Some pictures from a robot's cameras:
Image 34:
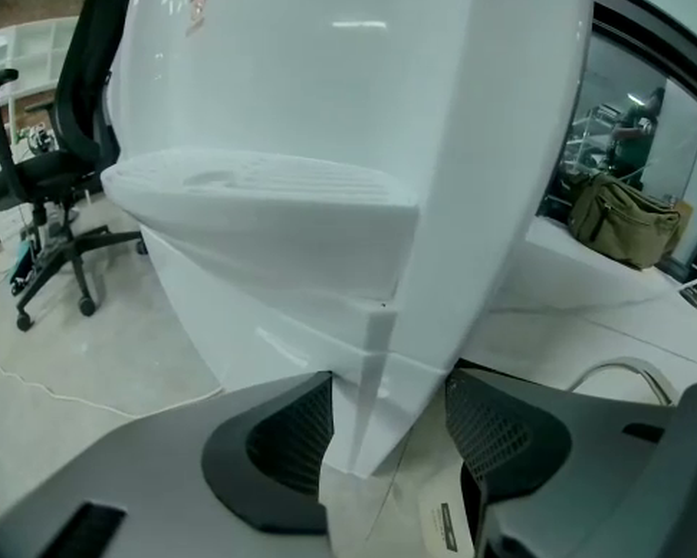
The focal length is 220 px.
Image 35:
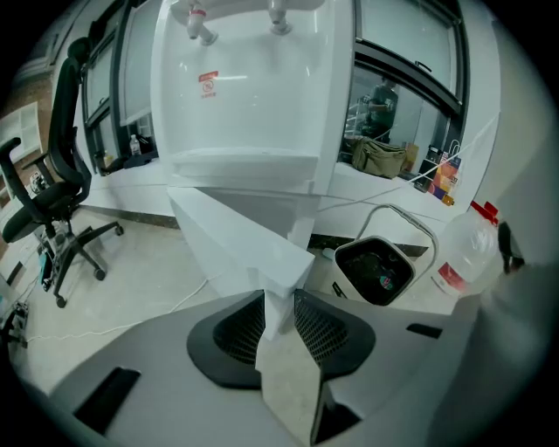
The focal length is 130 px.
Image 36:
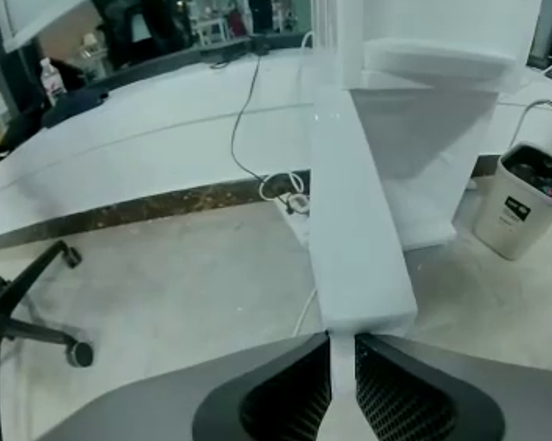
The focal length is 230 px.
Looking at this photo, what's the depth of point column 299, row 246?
Roughly 60 cm

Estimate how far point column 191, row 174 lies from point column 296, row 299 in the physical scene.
Roughly 46 cm

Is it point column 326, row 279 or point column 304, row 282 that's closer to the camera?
Point column 326, row 279

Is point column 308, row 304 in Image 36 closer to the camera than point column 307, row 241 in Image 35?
No

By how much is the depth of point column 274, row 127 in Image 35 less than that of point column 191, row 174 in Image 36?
52 cm

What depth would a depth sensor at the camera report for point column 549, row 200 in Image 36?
Roughly 26 cm

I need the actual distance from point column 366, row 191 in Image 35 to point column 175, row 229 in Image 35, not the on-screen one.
Roughly 100 cm

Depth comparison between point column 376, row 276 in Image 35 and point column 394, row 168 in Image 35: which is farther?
Point column 394, row 168 in Image 35

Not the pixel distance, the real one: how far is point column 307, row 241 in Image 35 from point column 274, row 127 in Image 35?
Roughly 25 cm

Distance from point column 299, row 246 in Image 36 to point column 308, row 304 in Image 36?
Roughly 16 cm

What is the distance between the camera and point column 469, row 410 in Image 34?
Roughly 8 cm

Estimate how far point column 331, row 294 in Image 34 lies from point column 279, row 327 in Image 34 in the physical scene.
Roughly 5 cm

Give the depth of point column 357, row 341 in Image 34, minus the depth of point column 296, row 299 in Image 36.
-41 cm

